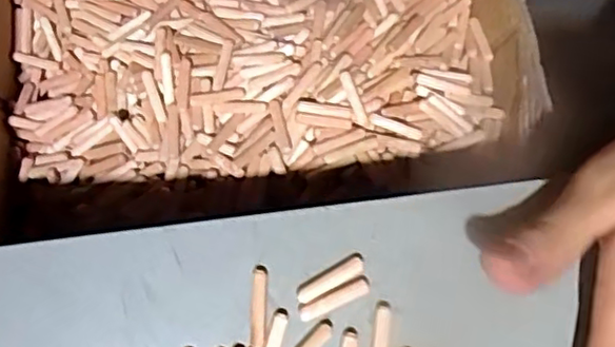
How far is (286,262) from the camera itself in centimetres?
27.4

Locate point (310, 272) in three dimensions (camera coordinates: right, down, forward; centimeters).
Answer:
(0.0, 4.0, 27.4)

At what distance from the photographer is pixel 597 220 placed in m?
0.255

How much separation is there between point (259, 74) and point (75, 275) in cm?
14.2

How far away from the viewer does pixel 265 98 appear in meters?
0.342

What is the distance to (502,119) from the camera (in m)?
0.369

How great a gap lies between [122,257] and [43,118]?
0.497 ft

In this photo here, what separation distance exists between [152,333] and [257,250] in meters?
0.053

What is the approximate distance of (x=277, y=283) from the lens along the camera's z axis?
0.887 ft

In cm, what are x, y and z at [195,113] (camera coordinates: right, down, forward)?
(-6.0, -3.2, 34.0)

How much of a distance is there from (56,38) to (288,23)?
0.144 m

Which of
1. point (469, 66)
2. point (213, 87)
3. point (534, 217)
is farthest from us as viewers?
point (469, 66)

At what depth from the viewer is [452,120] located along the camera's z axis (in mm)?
351

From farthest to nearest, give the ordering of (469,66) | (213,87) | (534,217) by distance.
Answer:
(469,66)
(213,87)
(534,217)

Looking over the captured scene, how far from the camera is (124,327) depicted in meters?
0.263

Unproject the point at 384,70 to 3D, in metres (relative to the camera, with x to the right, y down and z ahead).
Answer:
(0.042, -0.057, 0.354)

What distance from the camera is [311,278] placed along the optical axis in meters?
0.272

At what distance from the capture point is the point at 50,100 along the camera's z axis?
372 millimetres

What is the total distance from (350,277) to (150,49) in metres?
0.171

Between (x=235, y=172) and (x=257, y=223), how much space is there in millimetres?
66

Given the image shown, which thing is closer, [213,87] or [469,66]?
[213,87]

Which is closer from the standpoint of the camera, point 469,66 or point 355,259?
point 355,259

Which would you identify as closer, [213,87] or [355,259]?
[355,259]
